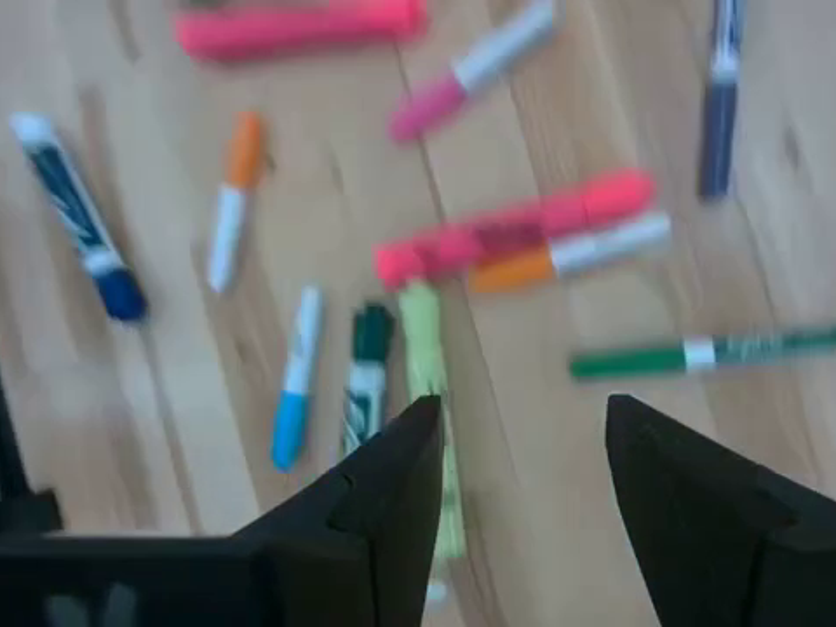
**Question:** What's the distance between the gripper's fingertips and the long green marker at x=748, y=349? Round it.
**Answer:** roughly 6 inches

